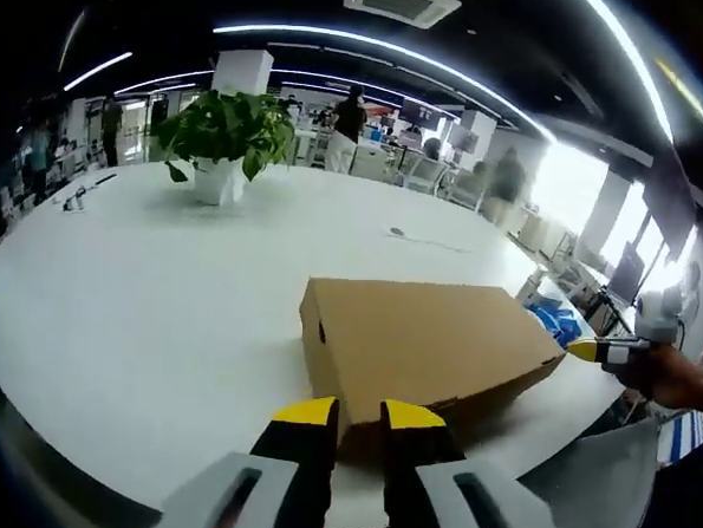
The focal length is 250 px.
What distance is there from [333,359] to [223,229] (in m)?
0.413

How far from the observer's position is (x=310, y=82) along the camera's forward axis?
499.5 cm

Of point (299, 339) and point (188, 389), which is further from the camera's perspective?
point (299, 339)

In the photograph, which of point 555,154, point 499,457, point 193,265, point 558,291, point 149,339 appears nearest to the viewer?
point 499,457

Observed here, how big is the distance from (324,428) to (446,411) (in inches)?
5.17

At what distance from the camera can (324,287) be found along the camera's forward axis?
232 millimetres

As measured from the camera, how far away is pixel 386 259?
515 mm

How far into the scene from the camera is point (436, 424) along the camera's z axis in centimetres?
7.6

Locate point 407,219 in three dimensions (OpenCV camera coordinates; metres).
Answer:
(0.175, -0.144, 0.769)

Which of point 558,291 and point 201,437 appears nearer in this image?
point 201,437

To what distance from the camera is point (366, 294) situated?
236 mm

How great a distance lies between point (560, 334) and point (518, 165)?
3.138 meters

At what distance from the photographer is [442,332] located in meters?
0.210

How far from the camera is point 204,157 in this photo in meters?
0.444

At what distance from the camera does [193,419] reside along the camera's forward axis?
6.58 inches

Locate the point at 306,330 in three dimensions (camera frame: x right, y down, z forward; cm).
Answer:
(-4.7, 6.8, 24.9)

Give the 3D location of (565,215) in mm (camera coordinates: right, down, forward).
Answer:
(3760, -969, 3146)

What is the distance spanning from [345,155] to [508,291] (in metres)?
2.493

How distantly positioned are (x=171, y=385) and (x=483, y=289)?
39.7 centimetres

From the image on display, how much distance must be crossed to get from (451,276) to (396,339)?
0.380 meters

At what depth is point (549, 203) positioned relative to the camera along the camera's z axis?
11.285 ft

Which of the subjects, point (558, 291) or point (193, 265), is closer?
point (193, 265)

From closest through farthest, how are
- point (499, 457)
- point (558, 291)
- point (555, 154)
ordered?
point (499, 457)
point (558, 291)
point (555, 154)
